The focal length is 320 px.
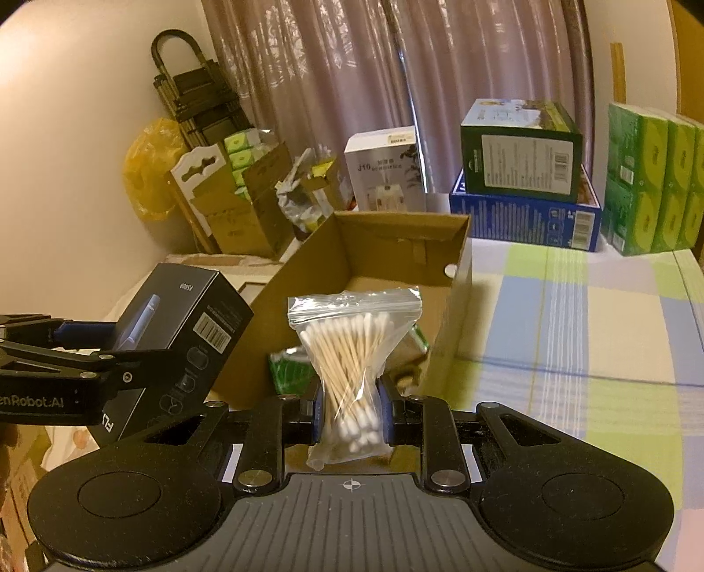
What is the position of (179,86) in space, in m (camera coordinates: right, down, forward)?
(-0.928, -1.178, 1.312)

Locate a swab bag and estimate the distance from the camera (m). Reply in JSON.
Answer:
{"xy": [352, 361], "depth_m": 0.141}

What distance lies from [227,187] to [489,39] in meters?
1.350

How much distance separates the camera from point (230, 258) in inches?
51.71

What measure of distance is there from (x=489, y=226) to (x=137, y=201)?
4.913 feet

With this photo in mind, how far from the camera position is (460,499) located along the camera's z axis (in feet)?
0.169

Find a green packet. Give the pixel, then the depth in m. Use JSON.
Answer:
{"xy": [288, 372], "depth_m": 0.393}

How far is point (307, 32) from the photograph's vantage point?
3.954ft

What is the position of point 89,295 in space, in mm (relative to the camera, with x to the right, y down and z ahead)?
(-1240, -39, 1197)

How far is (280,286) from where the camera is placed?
0.409 meters

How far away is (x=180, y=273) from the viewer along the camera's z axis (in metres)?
0.188

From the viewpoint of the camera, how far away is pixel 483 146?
45.4cm

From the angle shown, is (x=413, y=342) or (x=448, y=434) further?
(x=413, y=342)

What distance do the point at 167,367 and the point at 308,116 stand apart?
176.0 cm

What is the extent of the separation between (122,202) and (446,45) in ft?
5.457

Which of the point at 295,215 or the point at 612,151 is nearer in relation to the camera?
the point at 612,151

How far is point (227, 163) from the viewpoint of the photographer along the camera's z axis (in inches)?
53.16

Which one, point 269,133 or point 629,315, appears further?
point 269,133

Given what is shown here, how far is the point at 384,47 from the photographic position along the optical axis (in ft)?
3.725

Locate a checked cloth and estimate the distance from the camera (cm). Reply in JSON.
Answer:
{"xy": [572, 317], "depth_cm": 39.6}
